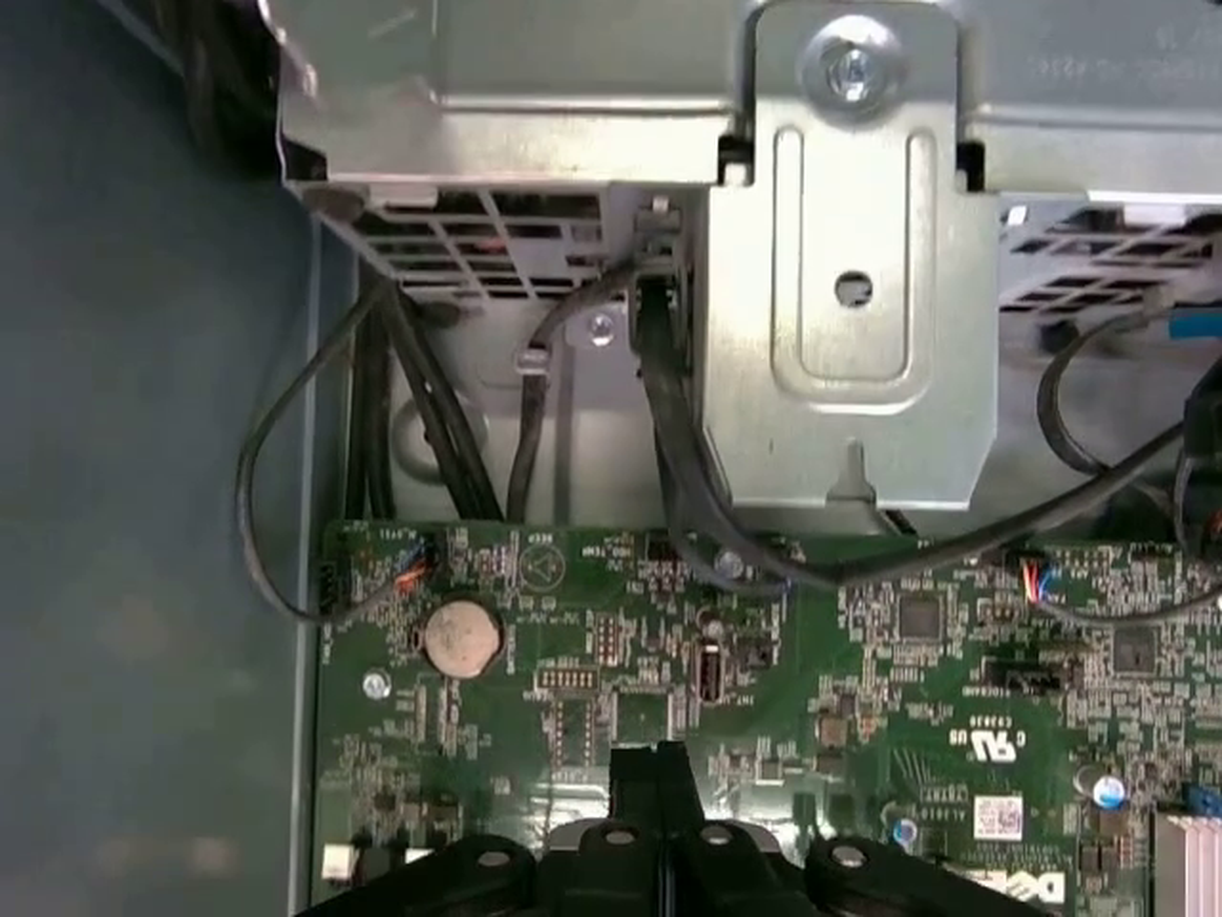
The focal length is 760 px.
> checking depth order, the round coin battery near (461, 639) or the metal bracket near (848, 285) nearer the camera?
It looks like the metal bracket is nearer.
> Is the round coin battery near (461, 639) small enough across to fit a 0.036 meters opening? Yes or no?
Yes
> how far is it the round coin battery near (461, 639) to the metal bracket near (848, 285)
Around 13.2 centimeters.
